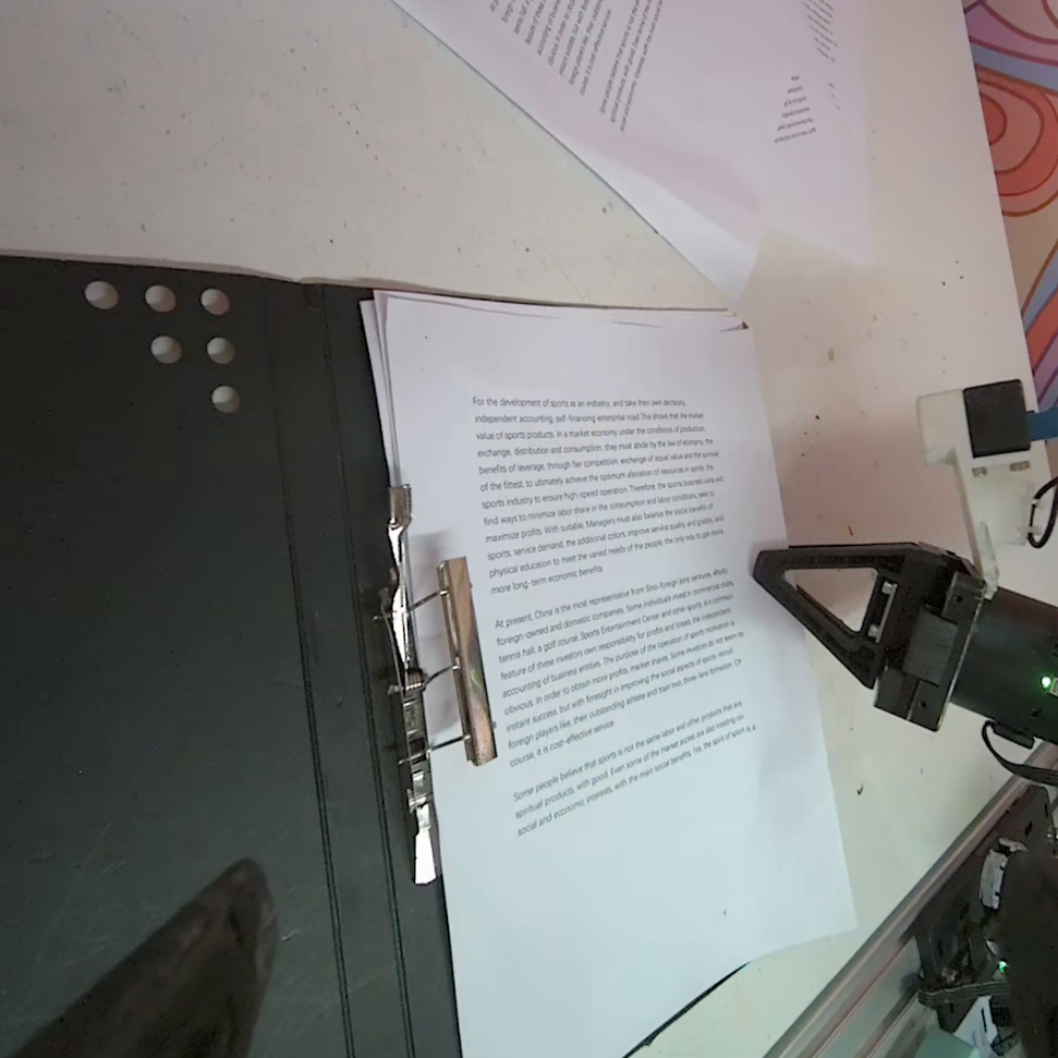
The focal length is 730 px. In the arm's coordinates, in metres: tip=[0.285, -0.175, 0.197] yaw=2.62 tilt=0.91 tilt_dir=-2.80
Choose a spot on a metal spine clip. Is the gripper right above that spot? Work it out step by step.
Metal spine clip: pixel (398, 605)
Going straight down, the gripper lands at: (253, 751)
Gap right in the picture ≈ 0.044 m
Gap up in the picture ≈ 0.044 m
Picture right, in the arm's axes = (cos(yaw), sin(yaw)) = (cos(2.62), sin(2.62)) = (-0.867, 0.498)
Picture up, in the arm's axes = (-sin(yaw), cos(yaw)) = (-0.498, -0.867)
Move = gap right * picture right + gap up * picture up = 0.044 * (-0.867, 0.498) + 0.044 * (-0.498, -0.867) = (-0.060, -0.016) m
New position = tip + move = (0.285, -0.175) + (-0.060, -0.016) = (0.225, -0.191) m
Distance to move = sqrt((-0.060)^2 + (-0.016)^2) = 0.062 m
Lined up (within 0.02 m)? 0.062 >= 0.02, so no
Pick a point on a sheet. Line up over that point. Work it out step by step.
Sheet: pixel (644, 850)
Going straight down, the gripper lands at: (253, 751)
Gap right in the picture ≈ 0.165 m
Gap up in the picture ≈ -0.056 m
Picture right, in the arm's axes = (cos(yaw), sin(yaw)) = (cos(2.62), sin(2.62)) = (-0.867, 0.498)
Picture up, in the arm's axes = (-sin(yaw), cos(yaw)) = (-0.498, -0.867)
Move = gap right * picture right + gap up * picture up = 0.165 * (-0.867, 0.498) + (-0.056) * (-0.498, -0.867) = (-0.115, 0.131) m
New position = tip + move = (0.285, -0.175) + (-0.115, 0.131) = (0.170, -0.044) m
Distance to move = sqrt((-0.115)^2 + 0.131^2) = 0.174 m
Lined up to begin with (within 0.02 m)? 0.174 >= 0.02, so no
